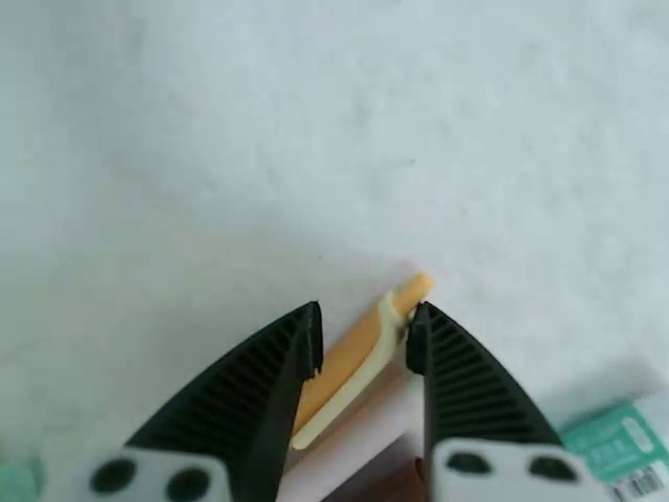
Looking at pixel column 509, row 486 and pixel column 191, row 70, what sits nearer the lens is pixel column 509, row 486.
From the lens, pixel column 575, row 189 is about 13.8 cm away.
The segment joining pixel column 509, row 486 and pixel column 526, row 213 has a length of 8.6 cm.
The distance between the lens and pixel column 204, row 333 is 15.5 cm.
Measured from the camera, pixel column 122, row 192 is 14.9 cm away.
